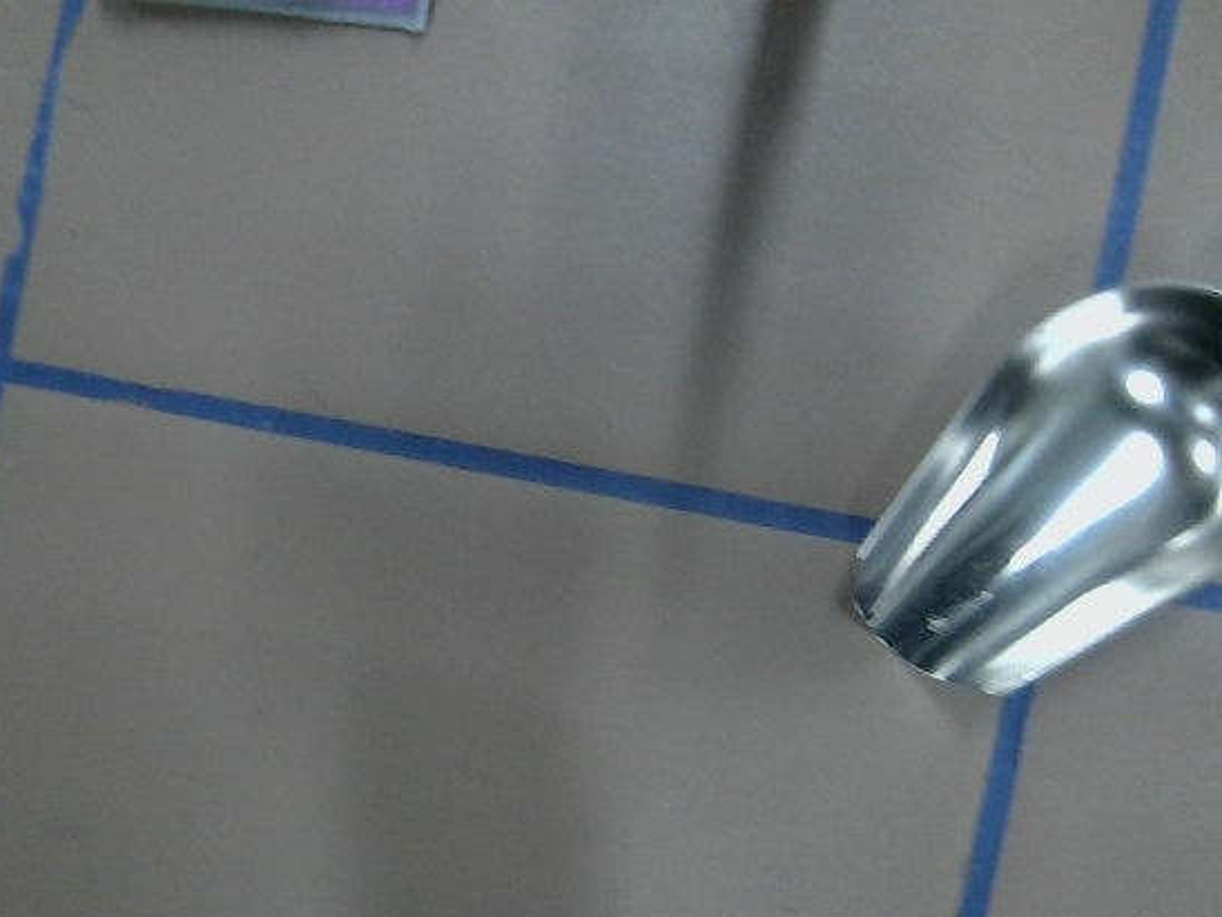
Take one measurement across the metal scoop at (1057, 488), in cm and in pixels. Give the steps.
Actual span ~ 9.5 cm
Edges: (994, 373), (1132, 623)
Span in the image = sqrt((1132 - 994)**2 + (623 - 373)**2) = 286 px
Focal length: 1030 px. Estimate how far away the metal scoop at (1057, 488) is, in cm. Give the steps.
Depth = focal length * actual span / span in the image = 1030 * 9.5 / 286 = 34.2 cm
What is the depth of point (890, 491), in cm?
37.1
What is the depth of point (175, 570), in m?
0.40
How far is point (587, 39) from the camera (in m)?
0.39
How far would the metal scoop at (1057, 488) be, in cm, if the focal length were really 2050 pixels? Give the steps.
Depth = focal length * actual span / span in the image = 2050 * 9.5 / 286 = 68.1 cm
